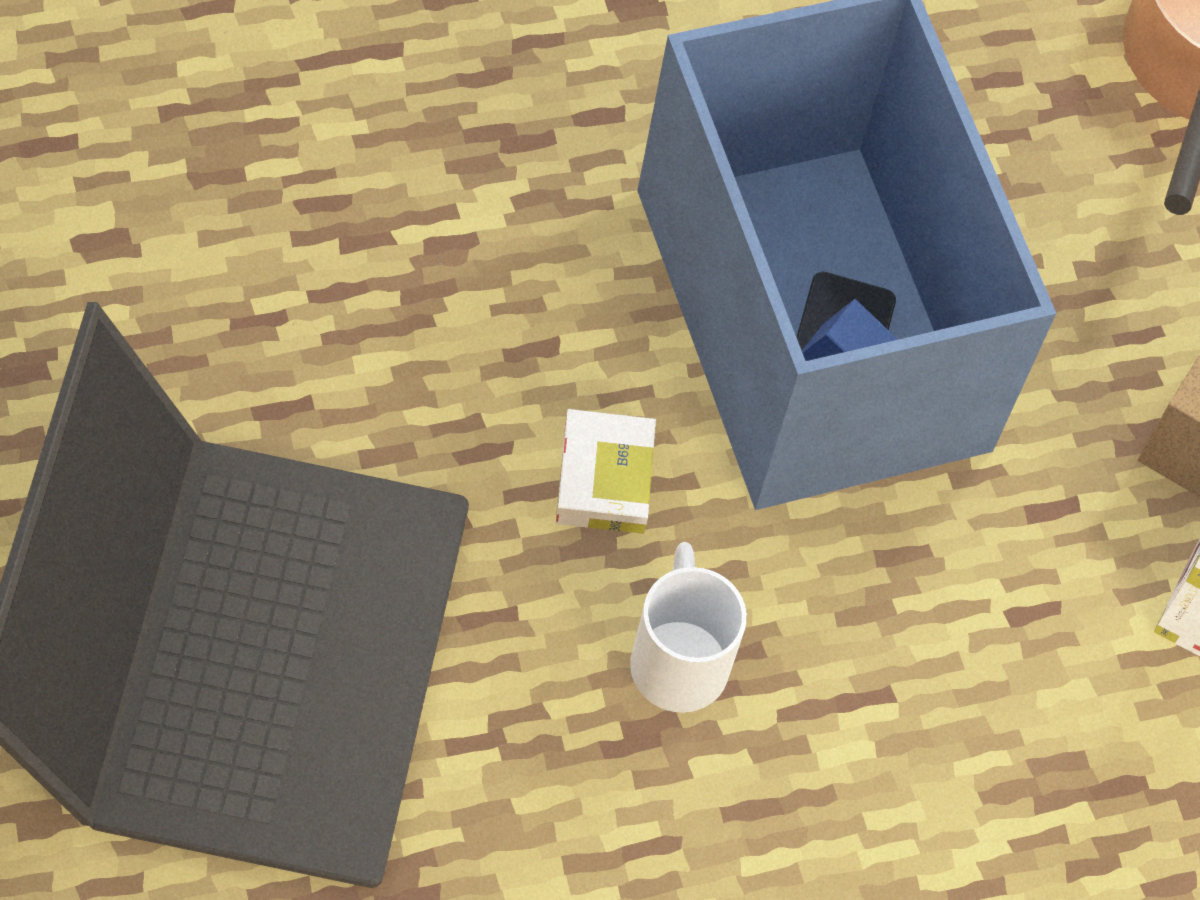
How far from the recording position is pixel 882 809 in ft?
7.301

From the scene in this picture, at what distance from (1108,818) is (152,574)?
2.405ft

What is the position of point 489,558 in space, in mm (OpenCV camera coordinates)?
(-84, 83, 2289)

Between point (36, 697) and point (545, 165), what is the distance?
655 millimetres

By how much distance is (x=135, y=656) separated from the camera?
7.241 feet

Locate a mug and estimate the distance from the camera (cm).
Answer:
(687, 636), 227.0 cm

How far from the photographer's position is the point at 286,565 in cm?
225.8

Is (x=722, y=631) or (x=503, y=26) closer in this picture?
(x=722, y=631)

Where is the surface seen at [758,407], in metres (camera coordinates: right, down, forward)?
(0.119, -0.032, 2.253)

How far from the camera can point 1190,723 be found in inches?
89.80

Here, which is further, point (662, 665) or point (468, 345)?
point (468, 345)

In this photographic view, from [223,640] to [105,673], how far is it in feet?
0.331

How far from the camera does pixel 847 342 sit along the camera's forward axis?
2.312 metres

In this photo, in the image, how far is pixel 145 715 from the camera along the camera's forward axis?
2.191 meters

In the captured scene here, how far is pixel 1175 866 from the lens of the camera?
222.7 cm

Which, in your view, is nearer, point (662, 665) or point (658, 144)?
point (662, 665)

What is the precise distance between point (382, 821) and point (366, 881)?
0.046m

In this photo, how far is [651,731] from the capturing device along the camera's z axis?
88.06 inches
